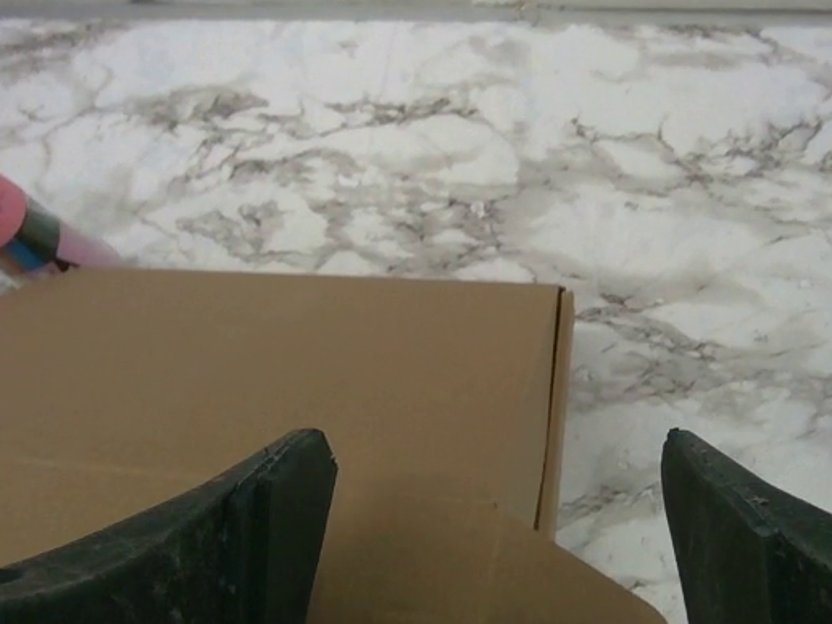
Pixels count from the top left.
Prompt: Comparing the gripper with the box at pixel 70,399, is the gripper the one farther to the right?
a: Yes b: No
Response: a

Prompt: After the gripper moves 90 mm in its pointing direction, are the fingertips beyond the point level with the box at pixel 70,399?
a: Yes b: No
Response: a

